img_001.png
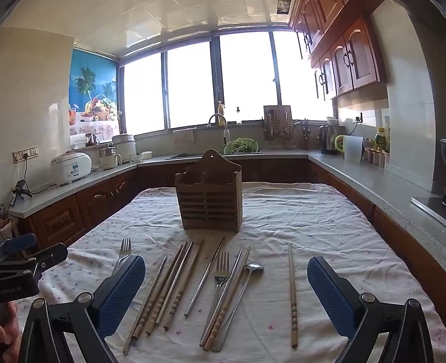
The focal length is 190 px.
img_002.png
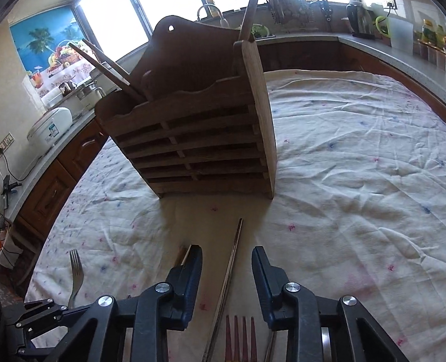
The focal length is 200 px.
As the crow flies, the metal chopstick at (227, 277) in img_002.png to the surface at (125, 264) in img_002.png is 4.5 inches.
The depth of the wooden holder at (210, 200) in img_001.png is 17.1 inches.
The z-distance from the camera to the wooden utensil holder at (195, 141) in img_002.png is 6.1 inches.
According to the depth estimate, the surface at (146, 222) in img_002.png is 8.2 inches from the camera.
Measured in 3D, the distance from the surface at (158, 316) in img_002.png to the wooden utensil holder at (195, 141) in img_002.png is 5.0 inches.
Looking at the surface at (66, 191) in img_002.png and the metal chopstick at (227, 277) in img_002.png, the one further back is the surface at (66, 191) in img_002.png.
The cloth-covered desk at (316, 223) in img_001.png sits 17.0 inches from the camera.
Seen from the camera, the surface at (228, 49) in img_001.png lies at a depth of 74.7 inches.
